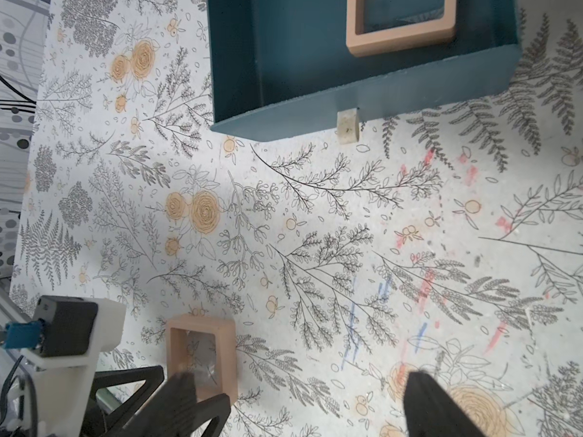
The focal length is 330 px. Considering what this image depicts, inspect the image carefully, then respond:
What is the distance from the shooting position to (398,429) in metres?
0.237

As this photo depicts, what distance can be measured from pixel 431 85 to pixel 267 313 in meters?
0.209

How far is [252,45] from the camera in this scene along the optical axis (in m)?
0.282

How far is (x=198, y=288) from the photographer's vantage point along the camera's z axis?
1.076ft

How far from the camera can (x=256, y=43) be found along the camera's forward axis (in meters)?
0.284

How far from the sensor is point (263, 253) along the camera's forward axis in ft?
0.951

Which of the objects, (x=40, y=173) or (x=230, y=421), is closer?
(x=230, y=421)

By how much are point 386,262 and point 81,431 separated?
0.783 feet

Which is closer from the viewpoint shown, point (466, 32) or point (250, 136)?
point (466, 32)

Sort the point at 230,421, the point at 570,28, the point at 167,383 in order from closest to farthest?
1. the point at 167,383
2. the point at 570,28
3. the point at 230,421

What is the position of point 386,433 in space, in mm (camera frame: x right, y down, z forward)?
(70, 146, 242)

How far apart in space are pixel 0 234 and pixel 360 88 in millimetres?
653

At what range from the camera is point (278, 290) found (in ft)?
0.926

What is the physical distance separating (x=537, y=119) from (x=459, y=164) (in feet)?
0.158

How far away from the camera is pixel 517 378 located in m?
0.200

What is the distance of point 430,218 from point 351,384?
0.132 metres

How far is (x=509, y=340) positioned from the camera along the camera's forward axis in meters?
0.202

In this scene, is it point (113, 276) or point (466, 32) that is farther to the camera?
point (113, 276)

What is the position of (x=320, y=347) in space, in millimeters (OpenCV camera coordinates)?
(23, 96, 265)

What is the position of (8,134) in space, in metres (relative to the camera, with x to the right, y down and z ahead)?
(-0.448, -0.125, 0.520)

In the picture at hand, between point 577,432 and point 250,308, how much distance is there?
23.3cm

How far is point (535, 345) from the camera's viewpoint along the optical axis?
0.195 meters

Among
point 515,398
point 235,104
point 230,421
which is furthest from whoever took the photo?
point 230,421
